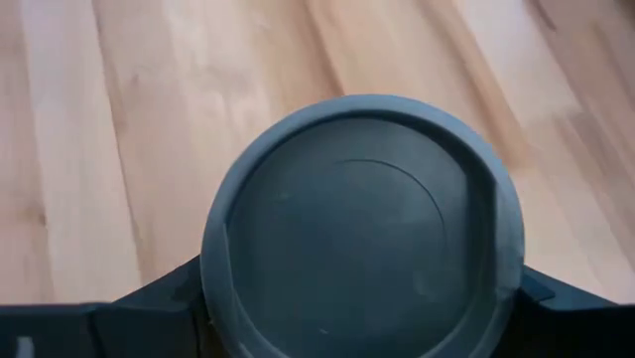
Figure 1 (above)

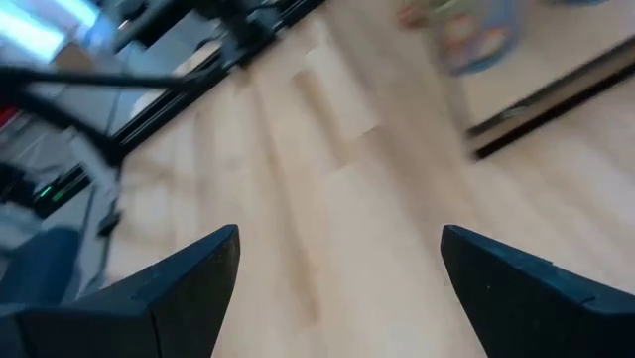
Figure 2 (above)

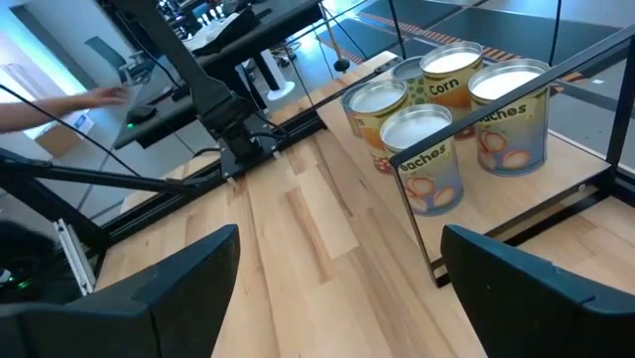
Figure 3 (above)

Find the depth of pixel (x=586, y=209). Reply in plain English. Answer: Looks like 332 mm.
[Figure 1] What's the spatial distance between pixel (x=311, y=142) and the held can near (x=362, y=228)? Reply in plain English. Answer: The distance is about 23 mm.
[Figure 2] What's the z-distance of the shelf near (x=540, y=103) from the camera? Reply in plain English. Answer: Around 252 mm.
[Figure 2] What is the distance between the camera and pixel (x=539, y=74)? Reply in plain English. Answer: I'd estimate 242 mm.
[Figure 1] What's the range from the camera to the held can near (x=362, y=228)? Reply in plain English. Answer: Somewhere near 74 mm.
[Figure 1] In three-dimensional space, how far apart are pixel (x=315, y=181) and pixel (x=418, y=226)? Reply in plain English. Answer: Roughly 26 mm in a straight line.
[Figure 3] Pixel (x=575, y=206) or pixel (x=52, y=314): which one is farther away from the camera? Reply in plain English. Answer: I think pixel (x=575, y=206).
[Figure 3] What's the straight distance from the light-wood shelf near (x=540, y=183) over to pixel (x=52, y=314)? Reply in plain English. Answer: About 386 mm.
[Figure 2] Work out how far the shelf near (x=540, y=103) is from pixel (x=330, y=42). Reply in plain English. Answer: About 313 mm, straight-line.
